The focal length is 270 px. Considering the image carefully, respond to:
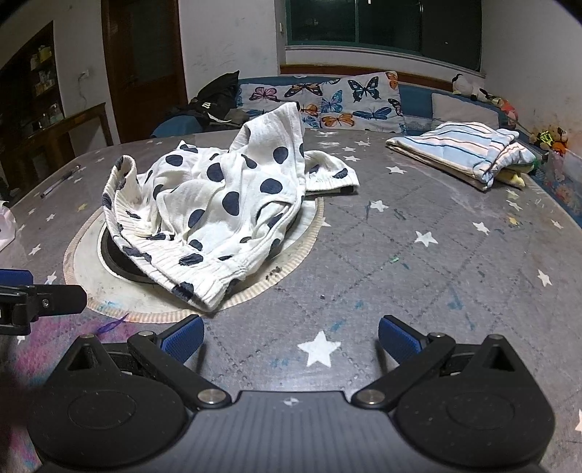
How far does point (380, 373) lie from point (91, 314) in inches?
8.72

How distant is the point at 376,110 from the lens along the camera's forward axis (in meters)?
1.612

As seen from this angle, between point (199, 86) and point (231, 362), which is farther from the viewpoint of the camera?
point (199, 86)

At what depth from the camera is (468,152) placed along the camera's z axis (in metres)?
0.337

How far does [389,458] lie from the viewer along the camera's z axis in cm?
3.6

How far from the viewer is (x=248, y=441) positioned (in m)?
0.042

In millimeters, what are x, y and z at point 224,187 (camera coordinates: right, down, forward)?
(-62, -60, 246)

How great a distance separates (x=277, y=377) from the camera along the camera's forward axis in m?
0.144

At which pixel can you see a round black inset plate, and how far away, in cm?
(116, 260), 23.3 cm

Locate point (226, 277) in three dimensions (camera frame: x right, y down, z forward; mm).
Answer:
(-44, 18, 184)

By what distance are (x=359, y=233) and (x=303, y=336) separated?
121mm

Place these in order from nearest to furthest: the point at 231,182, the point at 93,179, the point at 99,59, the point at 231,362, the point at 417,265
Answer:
the point at 231,362, the point at 417,265, the point at 231,182, the point at 93,179, the point at 99,59

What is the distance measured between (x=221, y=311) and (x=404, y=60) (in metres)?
2.761

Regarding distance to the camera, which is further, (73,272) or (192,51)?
(192,51)

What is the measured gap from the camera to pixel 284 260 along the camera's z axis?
22.3 centimetres

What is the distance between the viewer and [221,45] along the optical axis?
5.381 ft

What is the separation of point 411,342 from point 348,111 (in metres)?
1.870

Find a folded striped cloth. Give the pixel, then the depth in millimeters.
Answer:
(462, 153), 343 millimeters

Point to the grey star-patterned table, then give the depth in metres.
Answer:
(418, 262), 0.213 metres

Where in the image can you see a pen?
(60, 181)

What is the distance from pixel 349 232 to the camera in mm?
248
